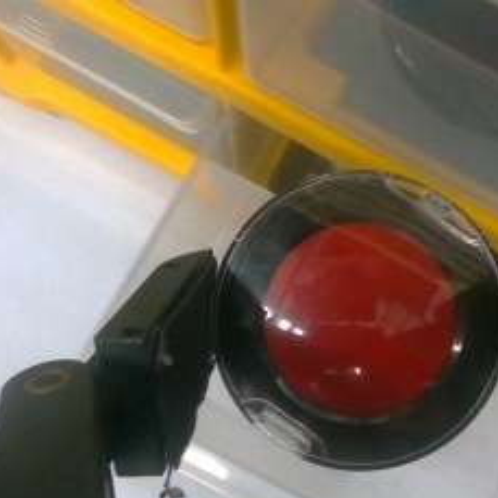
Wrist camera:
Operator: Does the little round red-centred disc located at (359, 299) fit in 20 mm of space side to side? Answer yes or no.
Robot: no
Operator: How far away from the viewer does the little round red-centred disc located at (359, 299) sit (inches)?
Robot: 3.4
